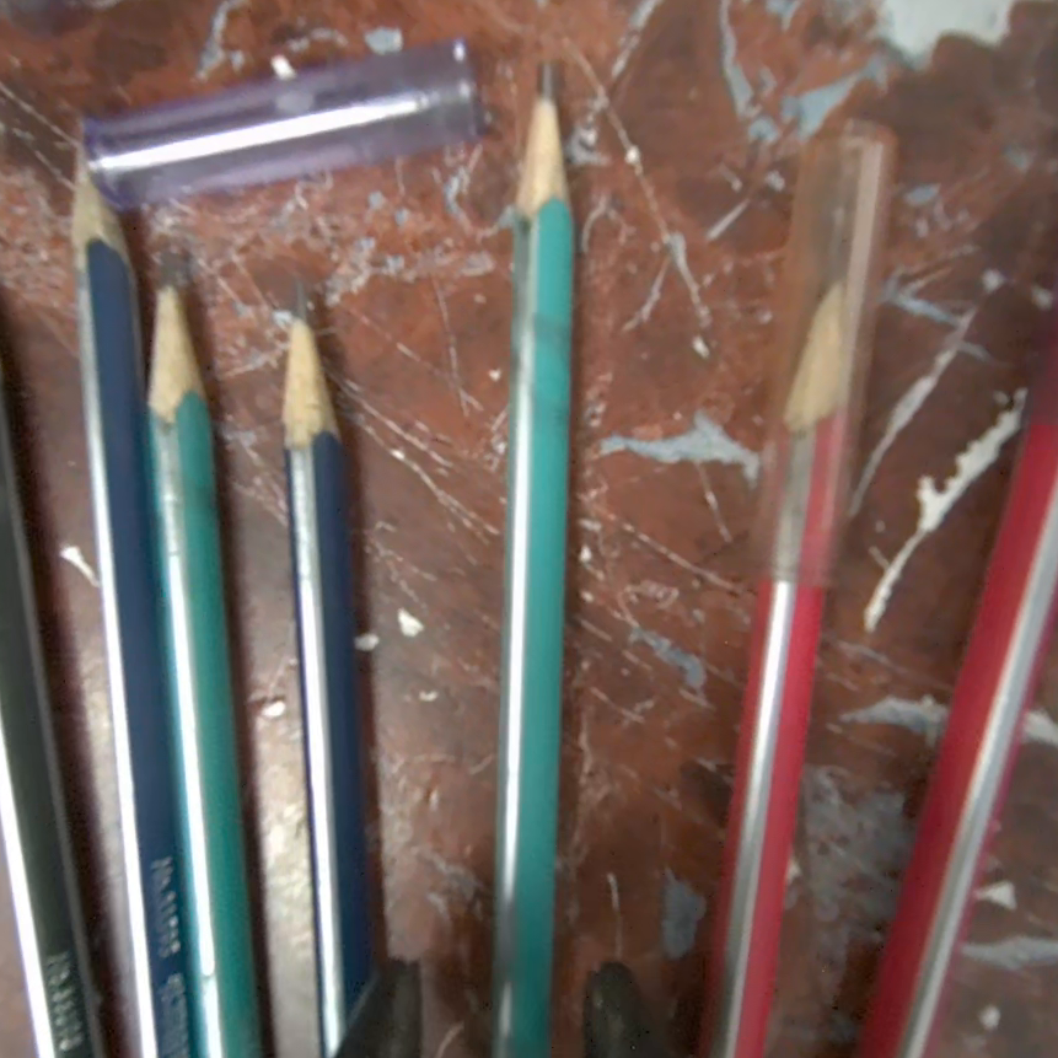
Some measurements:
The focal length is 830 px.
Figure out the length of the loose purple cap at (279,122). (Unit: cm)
4.7 cm.
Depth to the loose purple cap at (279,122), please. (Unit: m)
0.095 m.
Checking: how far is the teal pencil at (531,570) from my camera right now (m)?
0.099 m.
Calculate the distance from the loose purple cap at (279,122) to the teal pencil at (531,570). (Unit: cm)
5.6 cm.
